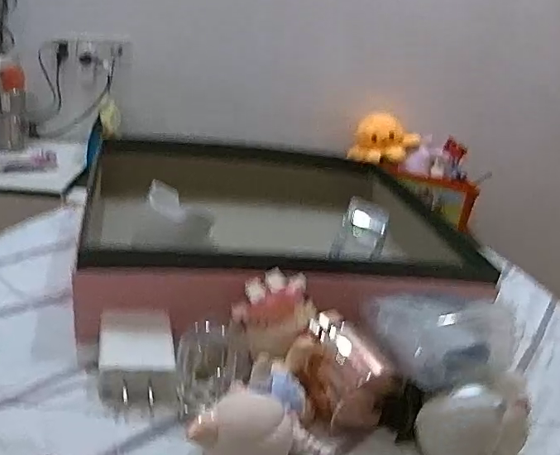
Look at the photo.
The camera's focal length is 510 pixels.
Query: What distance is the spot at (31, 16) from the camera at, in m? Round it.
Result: 1.36 m
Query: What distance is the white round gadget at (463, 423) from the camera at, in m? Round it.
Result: 0.21 m
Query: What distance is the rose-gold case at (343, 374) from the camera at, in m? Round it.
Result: 0.24 m
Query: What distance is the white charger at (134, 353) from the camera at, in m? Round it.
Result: 0.24 m
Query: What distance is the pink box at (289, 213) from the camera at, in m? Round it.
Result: 0.50 m
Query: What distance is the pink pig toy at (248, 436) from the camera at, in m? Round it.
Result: 0.20 m
